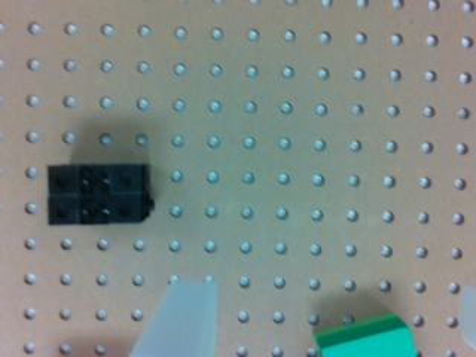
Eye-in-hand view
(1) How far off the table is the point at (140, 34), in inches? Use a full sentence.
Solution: The point at (140, 34) is 0.0 in above the table.
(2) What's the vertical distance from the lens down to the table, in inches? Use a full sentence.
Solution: The camera is 12.8 in above the table.
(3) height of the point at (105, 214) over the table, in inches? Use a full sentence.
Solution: The point at (105, 214) is 1.4 in above the table.
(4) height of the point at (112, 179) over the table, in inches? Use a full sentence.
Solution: Measured up from the table, the point at (112, 179) is at 1.5 in.
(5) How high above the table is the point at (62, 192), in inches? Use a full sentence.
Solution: Measured up from the table, the point at (62, 192) is at 1.5 in.
